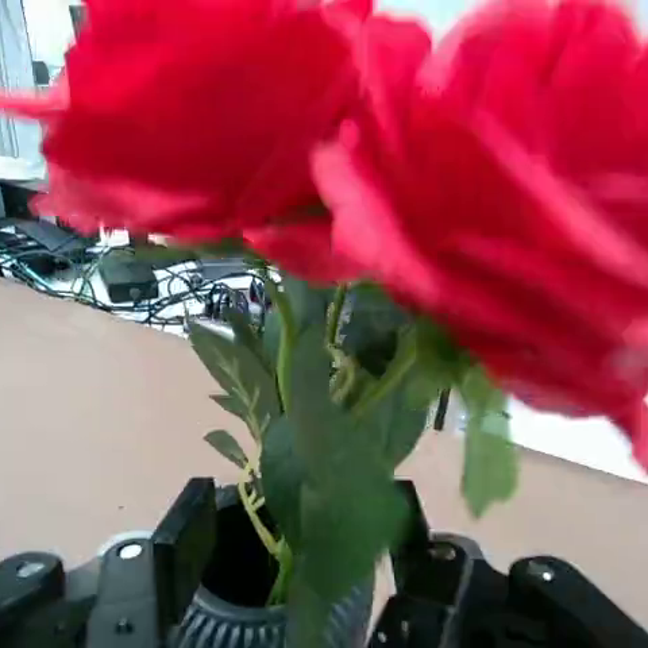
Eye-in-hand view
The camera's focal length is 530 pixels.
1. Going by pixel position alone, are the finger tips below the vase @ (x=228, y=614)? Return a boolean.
false
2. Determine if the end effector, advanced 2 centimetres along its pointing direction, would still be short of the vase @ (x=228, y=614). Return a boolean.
true
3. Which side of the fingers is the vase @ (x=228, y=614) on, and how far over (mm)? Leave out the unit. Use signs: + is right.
-33
